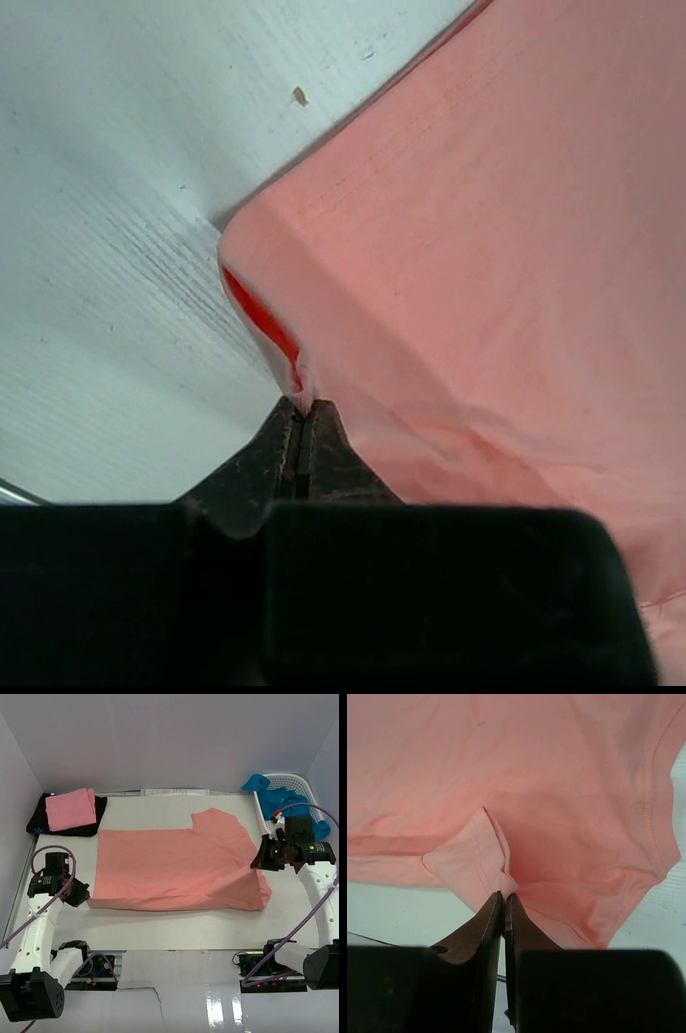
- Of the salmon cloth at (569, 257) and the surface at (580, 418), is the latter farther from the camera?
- yes
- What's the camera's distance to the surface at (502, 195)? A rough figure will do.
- 25 centimetres
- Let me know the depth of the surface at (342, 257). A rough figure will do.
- 25 centimetres
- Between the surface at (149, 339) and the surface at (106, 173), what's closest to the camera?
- the surface at (106, 173)
